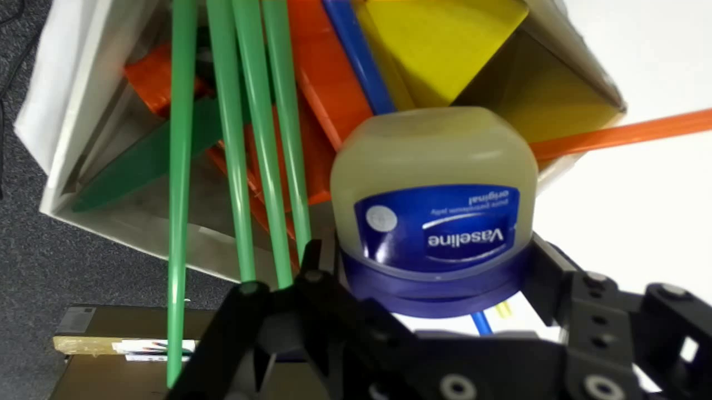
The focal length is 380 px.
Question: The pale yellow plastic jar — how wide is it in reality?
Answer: 69 mm

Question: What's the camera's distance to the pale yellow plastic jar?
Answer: 120 mm

